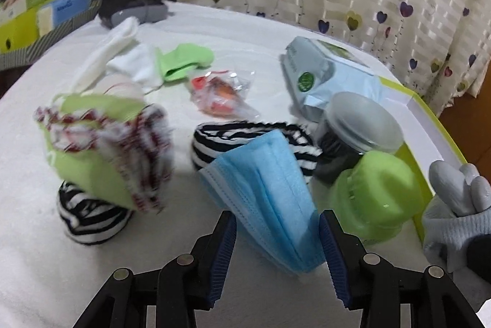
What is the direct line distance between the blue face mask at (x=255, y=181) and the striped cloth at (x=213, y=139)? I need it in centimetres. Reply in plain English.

Roughly 4.5 centimeters.

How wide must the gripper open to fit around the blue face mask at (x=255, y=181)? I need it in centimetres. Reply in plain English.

Roughly 4.1 centimeters.

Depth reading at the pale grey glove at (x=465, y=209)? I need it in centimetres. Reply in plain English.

It's about 7.3 centimeters away.

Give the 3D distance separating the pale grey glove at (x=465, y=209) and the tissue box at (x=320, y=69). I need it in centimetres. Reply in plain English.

My estimate is 18.8 centimeters.

